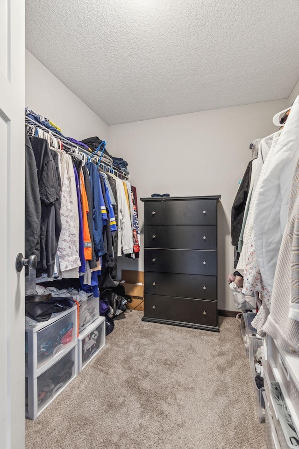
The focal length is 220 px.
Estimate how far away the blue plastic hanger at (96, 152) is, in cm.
221.6
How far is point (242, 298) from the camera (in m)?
1.963
